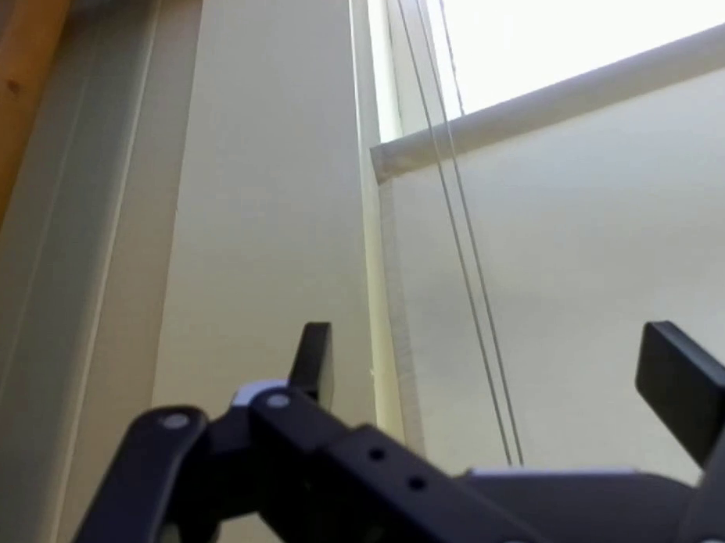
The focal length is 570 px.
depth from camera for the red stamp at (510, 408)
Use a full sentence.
I can't tell, because I don't see any red stamp.
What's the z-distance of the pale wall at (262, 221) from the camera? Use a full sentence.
From the look of it, the pale wall at (262, 221) is 37 centimeters from the camera.
